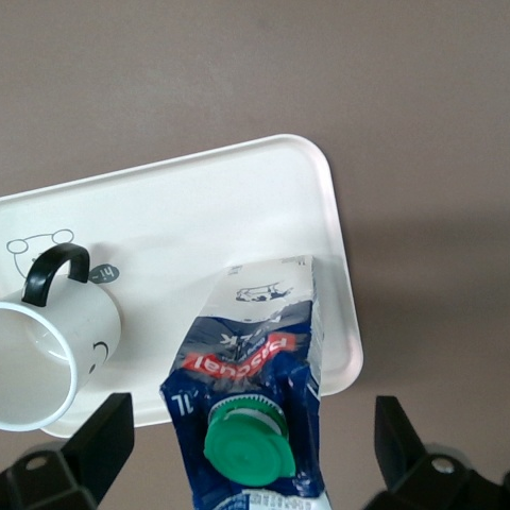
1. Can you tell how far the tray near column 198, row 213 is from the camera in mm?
333 millimetres.
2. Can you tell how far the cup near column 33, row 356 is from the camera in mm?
347 millimetres.
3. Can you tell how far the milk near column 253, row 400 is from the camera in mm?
157 millimetres.
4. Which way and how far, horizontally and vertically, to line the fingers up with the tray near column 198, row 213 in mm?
Left: 58 millimetres, up: 75 millimetres.
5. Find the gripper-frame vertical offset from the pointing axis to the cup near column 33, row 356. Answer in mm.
It's 46 millimetres down in the gripper's frame.
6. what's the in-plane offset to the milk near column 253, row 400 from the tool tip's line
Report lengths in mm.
Left: 1 millimetre, up: 6 millimetres.
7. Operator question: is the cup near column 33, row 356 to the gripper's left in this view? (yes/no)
Yes.
